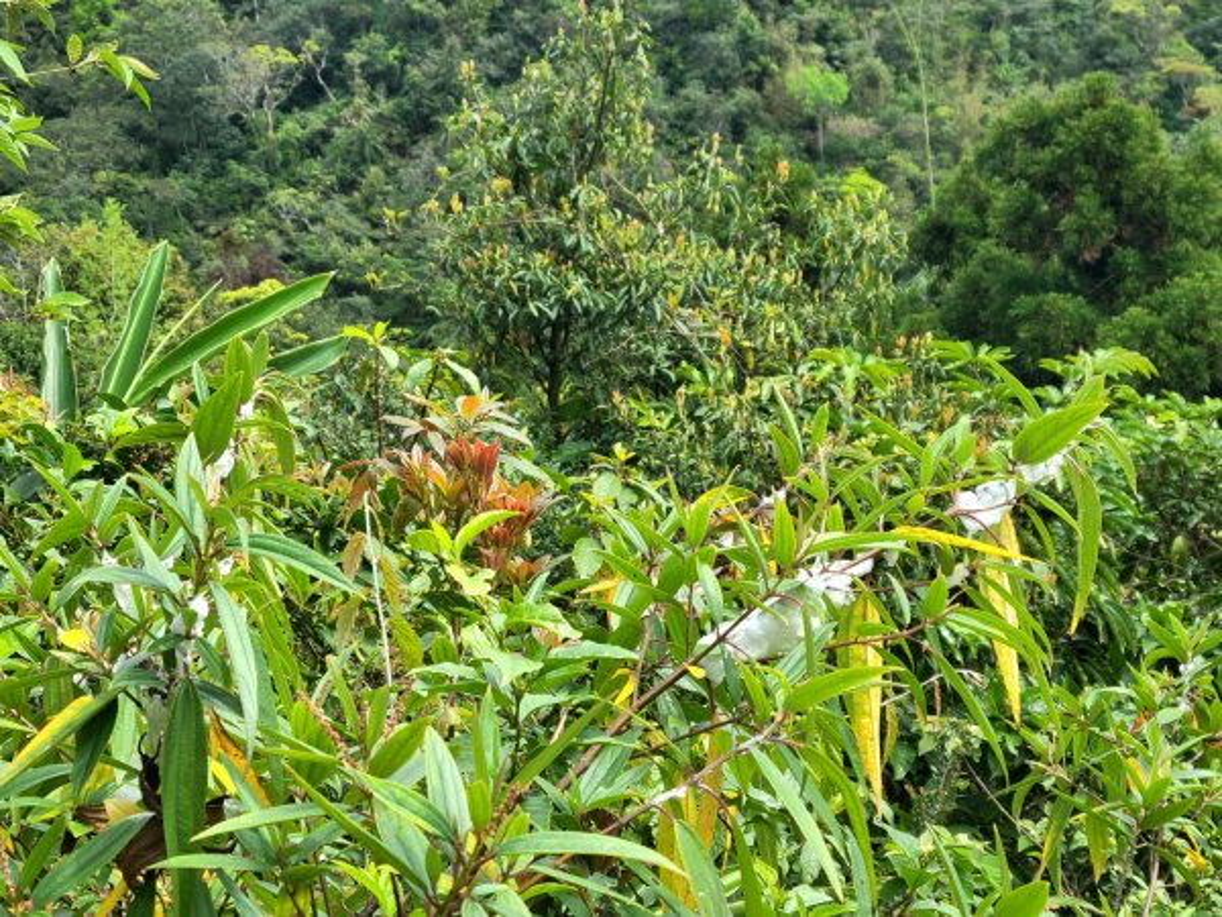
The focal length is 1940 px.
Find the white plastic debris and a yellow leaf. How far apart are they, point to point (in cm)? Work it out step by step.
White plastic debris: at (785, 614), depth ≈ 154.3 cm
Yellow leaf: at (866, 695), depth ≈ 159.2 cm
Offset in the image plane ≈ 10.0 cm
Depth offset = 159.2 - 154.3 = 4.9 cm
Total distance = √(offset in the image plane² + depth offset²) = √(10.0² + 4.9²) = 11.1 cm
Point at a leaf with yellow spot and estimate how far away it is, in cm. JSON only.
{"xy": [1009, 614], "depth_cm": 169.2}
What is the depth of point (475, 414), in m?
2.114
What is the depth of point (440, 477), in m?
1.902
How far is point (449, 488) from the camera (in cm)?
190.8
